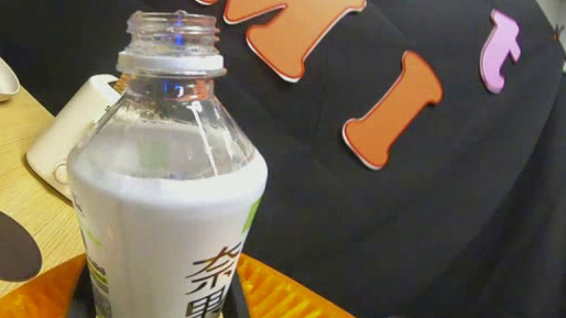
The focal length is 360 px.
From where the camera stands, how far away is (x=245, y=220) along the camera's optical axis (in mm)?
100

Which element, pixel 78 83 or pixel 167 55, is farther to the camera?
pixel 78 83

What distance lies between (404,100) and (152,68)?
30.05 inches

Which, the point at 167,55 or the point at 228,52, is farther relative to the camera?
the point at 228,52

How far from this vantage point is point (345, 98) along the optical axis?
72.6 cm

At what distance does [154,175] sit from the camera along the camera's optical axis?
81mm

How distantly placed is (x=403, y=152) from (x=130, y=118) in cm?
77.9

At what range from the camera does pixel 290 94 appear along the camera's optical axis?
690 mm

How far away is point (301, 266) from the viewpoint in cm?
78.9

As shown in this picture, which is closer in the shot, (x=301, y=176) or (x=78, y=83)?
(x=78, y=83)

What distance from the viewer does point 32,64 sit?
0.551m

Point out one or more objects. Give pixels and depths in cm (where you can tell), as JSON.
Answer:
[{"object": "toppled cup", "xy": [69, 136]}, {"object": "uncapped bottle", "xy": [166, 214], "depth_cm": 8.1}]

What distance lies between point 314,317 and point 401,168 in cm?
74.8

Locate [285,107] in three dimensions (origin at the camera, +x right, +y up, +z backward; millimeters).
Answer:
(7, 112, -693)

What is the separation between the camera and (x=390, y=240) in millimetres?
842

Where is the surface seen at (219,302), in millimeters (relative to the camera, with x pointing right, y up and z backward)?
(-18, -58, -117)

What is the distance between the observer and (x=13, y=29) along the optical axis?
0.523 metres

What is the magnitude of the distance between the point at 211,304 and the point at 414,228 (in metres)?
0.839
